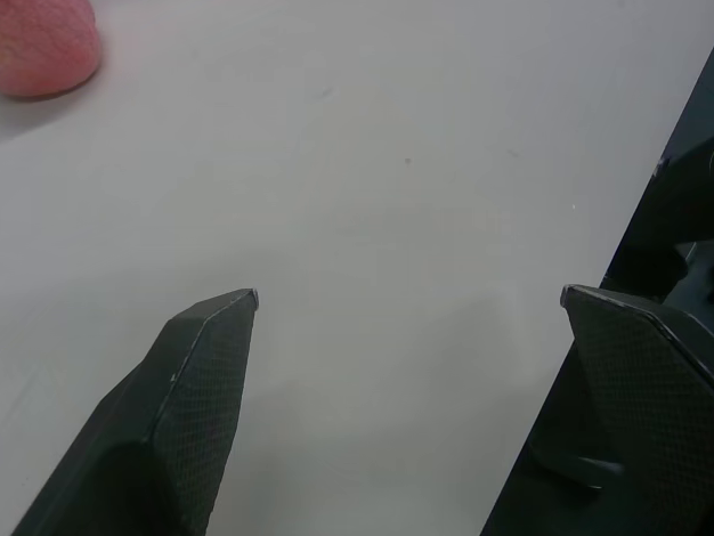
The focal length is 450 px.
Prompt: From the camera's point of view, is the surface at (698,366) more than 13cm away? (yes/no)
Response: no

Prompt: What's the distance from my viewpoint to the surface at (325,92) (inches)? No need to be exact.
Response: 7in

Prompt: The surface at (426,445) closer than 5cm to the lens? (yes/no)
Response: no

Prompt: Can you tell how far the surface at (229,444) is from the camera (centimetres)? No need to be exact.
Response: 8cm

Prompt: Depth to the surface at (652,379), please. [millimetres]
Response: 69mm

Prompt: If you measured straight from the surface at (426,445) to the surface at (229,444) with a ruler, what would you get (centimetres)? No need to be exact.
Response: 5cm

